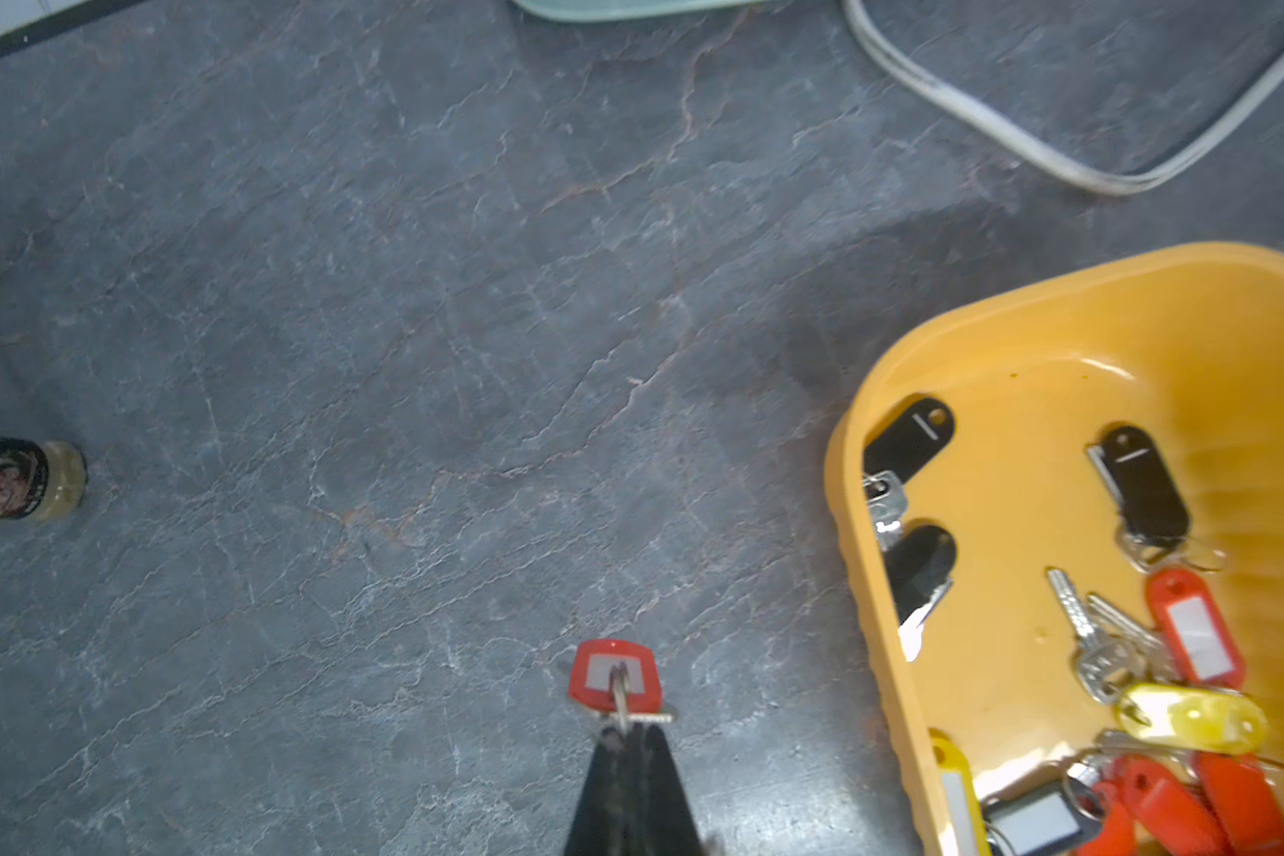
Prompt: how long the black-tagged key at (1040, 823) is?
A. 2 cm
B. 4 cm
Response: B.

